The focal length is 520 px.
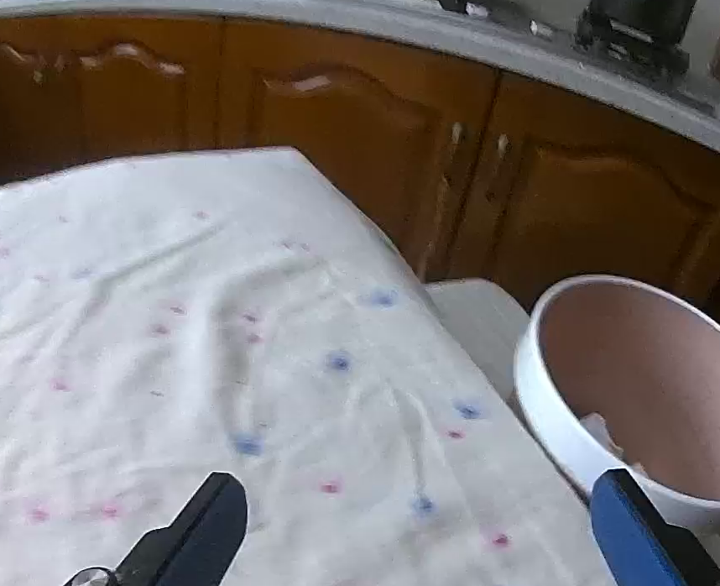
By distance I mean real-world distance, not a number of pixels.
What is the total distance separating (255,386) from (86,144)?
98.1cm

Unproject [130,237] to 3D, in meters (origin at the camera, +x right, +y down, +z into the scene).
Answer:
(-0.167, -0.043, 0.350)

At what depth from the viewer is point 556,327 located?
0.345 m

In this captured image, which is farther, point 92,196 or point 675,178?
point 675,178

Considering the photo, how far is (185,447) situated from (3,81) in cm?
123.3

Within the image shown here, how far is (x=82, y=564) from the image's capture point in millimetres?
171

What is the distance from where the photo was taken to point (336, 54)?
737 mm

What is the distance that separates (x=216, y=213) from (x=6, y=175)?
3.726ft

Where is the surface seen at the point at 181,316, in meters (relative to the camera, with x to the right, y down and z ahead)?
(-0.106, 0.013, 0.294)

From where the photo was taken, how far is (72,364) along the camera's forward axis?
25.3 centimetres

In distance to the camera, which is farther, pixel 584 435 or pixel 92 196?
pixel 92 196

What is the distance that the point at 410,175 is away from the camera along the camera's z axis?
811 millimetres

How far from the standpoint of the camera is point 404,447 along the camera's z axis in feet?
0.790

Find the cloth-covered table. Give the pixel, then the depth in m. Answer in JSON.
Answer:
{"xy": [289, 426], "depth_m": 0.244}

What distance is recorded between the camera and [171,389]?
251 millimetres

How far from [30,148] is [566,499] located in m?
1.301

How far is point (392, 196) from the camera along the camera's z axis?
84.4 centimetres

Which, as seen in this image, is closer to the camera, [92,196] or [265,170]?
[92,196]
